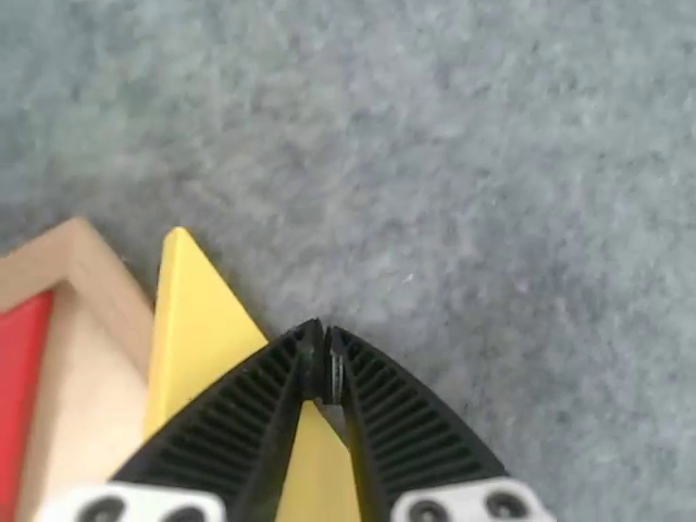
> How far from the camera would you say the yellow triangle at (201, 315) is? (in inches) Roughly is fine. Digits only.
4
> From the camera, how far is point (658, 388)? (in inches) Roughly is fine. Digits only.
6
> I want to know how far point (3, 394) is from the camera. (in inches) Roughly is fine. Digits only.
4
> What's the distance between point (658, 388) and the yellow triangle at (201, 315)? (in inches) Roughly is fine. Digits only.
6
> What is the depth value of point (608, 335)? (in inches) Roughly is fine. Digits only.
6
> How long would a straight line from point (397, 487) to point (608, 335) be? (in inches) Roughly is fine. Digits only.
4
